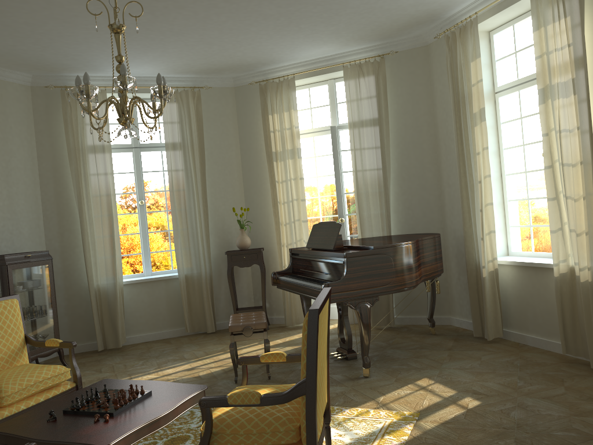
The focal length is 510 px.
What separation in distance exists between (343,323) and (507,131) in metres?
2.78

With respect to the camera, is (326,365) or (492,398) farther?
(492,398)

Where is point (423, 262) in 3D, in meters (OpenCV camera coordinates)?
(1.31, 0.41, 5.29)

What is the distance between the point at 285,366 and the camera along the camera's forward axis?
5.25 m

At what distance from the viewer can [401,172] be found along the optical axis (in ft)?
21.6

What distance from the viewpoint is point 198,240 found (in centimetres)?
709

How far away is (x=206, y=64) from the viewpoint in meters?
6.71

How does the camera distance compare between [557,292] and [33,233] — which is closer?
[557,292]

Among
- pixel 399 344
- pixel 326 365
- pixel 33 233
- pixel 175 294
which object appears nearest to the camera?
pixel 326 365

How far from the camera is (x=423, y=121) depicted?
21.1ft

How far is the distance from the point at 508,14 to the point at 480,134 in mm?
1267

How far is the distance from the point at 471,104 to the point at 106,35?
393cm

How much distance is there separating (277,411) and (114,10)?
2777 mm

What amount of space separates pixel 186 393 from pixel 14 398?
1.26 metres

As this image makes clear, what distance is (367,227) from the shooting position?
21.5 feet

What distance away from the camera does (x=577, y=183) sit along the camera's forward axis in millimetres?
4322

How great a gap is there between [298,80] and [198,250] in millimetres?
2732

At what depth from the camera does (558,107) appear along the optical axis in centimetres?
445

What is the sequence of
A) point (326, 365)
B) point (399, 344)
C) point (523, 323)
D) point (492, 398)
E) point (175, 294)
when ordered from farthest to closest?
point (175, 294)
point (399, 344)
point (523, 323)
point (492, 398)
point (326, 365)

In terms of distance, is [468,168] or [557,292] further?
[468,168]

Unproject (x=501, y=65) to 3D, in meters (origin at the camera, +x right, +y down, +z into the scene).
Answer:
(2.27, -1.74, 5.69)

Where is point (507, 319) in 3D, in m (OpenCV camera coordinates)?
(2.26, 1.04, 5.51)

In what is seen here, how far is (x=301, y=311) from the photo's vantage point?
23.4 feet
